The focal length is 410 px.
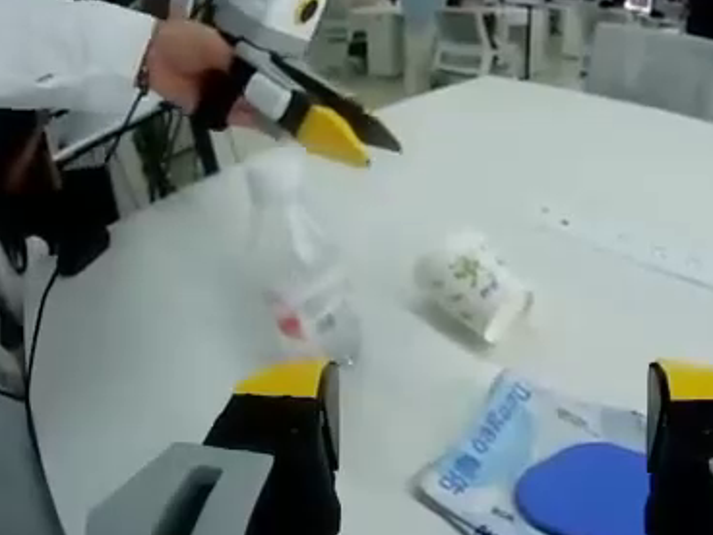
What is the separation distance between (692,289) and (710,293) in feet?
0.06

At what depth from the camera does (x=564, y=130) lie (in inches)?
25.20

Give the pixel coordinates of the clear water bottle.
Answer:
[301, 276]

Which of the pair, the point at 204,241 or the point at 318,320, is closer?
the point at 318,320

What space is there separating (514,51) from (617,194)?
302.2cm

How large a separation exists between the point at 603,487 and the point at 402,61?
4.24 m

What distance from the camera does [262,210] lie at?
0.23 metres

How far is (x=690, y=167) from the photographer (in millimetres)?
469

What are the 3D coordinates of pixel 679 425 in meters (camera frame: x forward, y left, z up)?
(0.061, -0.061, -0.037)

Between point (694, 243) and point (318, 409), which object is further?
point (694, 243)

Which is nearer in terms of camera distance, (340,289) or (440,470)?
(440,470)

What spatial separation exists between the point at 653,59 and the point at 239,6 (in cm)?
109.5

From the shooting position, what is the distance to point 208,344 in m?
0.36

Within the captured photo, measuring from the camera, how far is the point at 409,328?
346 millimetres

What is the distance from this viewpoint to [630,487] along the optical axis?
18.2 cm

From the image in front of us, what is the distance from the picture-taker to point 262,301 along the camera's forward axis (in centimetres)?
40.3

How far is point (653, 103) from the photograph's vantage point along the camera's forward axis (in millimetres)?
827

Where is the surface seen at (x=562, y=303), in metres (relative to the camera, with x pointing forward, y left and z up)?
(0.330, -0.178, -0.037)
